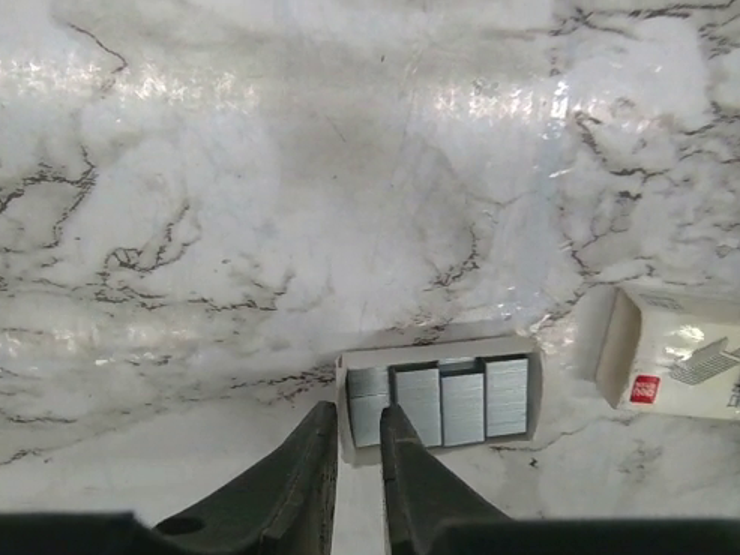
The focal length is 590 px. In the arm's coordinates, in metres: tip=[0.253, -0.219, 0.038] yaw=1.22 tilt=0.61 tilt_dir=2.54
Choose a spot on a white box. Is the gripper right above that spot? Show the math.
White box: pixel (677, 354)
Where the gripper would land: (351, 394)
Error right in the image ≈ 0.093 m
Error up in the image ≈ 0.008 m
Image right, in the arm's axes = (cos(yaw), sin(yaw)) = (cos(1.22), sin(1.22)) = (0.344, 0.939)
Image up, in the arm's axes = (-sin(yaw), cos(yaw)) = (-0.939, 0.344)
Move = error right · image right + error up · image up = 0.093 · (0.344, 0.939) + 0.008 · (-0.939, 0.344) = (0.024, 0.090) m
Target = tip + move = (0.253, -0.219) + (0.024, 0.090) = (0.277, -0.129) m
Distance to move = √(0.024² + 0.090²) = 0.093 m
Lined up (within 0.02 m)? 0.093 ≥ 0.02, so no
